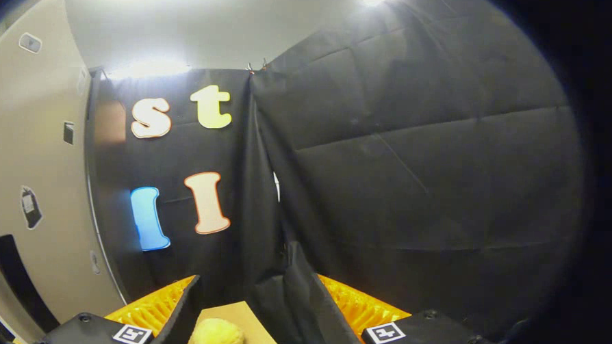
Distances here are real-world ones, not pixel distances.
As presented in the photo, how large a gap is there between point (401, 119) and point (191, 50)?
3.893 ft

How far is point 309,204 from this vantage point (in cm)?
84.2

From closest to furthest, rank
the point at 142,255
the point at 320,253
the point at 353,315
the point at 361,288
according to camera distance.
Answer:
1. the point at 353,315
2. the point at 142,255
3. the point at 361,288
4. the point at 320,253

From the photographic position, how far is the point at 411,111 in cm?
56.0

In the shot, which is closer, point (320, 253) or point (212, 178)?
point (320, 253)

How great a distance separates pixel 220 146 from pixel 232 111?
0.23m

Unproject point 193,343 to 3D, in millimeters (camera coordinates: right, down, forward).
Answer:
(-305, 607, 407)

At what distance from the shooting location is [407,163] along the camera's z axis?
1.892ft

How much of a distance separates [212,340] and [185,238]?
523 mm

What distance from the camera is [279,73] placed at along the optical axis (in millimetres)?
951

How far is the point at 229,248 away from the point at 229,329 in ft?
1.58

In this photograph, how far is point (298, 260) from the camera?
884mm

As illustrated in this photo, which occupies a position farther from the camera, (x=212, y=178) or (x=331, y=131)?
(x=212, y=178)

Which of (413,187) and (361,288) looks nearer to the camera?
(413,187)

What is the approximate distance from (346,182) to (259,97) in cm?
68.9

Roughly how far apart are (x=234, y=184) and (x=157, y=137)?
1.437ft

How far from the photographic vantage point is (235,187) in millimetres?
986

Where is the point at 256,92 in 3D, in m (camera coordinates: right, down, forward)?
(-0.242, -0.483, 1.075)

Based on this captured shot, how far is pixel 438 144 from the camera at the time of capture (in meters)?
0.51

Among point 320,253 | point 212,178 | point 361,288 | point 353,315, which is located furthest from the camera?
point 212,178

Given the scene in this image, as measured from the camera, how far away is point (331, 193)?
0.75 metres

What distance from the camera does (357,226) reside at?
682mm

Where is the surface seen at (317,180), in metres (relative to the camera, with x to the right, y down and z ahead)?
(0.044, 0.036, 0.785)
